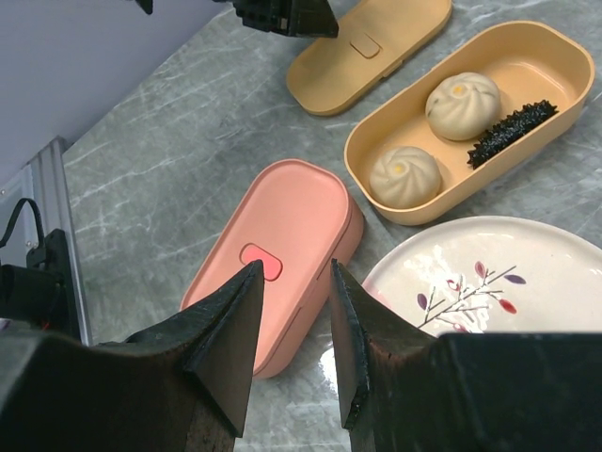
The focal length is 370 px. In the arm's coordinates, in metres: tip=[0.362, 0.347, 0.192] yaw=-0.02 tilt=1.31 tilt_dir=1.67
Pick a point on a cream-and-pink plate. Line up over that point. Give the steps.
Cream-and-pink plate: pixel (489, 282)
Going straight down, the gripper lands at: (393, 326)
Offset right in the image ≈ 0.074 m
Offset up in the image ≈ 0.026 m
Image right, in the arm's axes = (cos(yaw), sin(yaw)) = (cos(-0.02), sin(-0.02)) = (1.000, -0.020)
Image up, in the arm's axes = (-sin(yaw), cos(yaw)) = (0.020, 1.000)
Move = offset right · image right + offset up · image up = 0.074 · (1.000, -0.020) + 0.026 · (0.020, 1.000) = (0.075, 0.025) m
Target = tip + move = (0.362, 0.347) + (0.075, 0.025) = (0.437, 0.372) m
Distance to move = √(0.075² + 0.025²) = 0.079 m
Lined up before the move (within 0.02 m)? 0.079 ≥ 0.02, so no
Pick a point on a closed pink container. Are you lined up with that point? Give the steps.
Closed pink container: pixel (282, 254)
Going straight down, the gripper lands at: (393, 326)
Offset right in the image ≈ -0.076 m
Offset up in the image ≈ 0.056 m
Image right, in the arm's axes = (cos(yaw), sin(yaw)) = (cos(-0.02), sin(-0.02)) = (1.000, -0.020)
Image up, in the arm's axes = (-sin(yaw), cos(yaw)) = (0.020, 1.000)
Move = offset right · image right + offset up · image up = -0.076 · (1.000, -0.020) + 0.056 · (0.020, 1.000) = (-0.075, 0.058) m
Target = tip + move = (0.362, 0.347) + (-0.075, 0.058) = (0.287, 0.405) m
Distance to move = √((-0.075)² + 0.058²) = 0.095 m
Lined up (within 0.02 m)? 0.095 ≥ 0.02, so no
